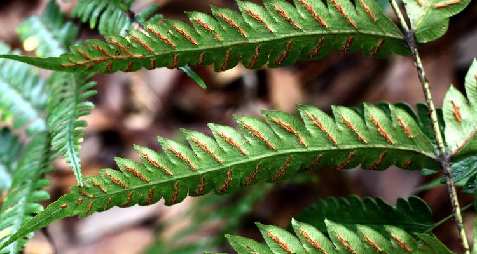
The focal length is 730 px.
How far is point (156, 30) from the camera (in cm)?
16.2
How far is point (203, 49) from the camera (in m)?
0.163
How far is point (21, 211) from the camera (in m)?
0.178
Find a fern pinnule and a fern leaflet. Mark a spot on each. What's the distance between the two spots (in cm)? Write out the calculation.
Fern pinnule: at (69, 114), depth ≈ 17.9 cm
Fern leaflet: at (370, 214), depth ≈ 17.9 cm
Gap across the image ≈ 7.7 cm
Depth gap = 17.9 − 17.9 = 0.0 cm
Total distance = √(gap across the image² + depth gap²) = √(7.7² + 0.0²) = 7.7 cm
